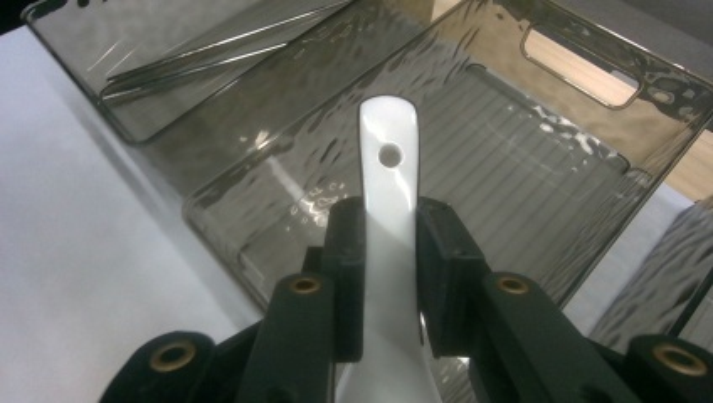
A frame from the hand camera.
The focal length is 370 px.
straight-line distance point <500, 368> to the white spoon @ <387, 168>: 4.6 cm
point <147, 204> depth estimate: 26.0 cm
farther target (the white spoon @ <387, 168>, point <533, 99>): Point <533, 99>
point <500, 368> distance from lens: 6.1 cm
point <42, 356> camera distance: 21.6 cm
point <510, 24> range from camera: 27.0 cm
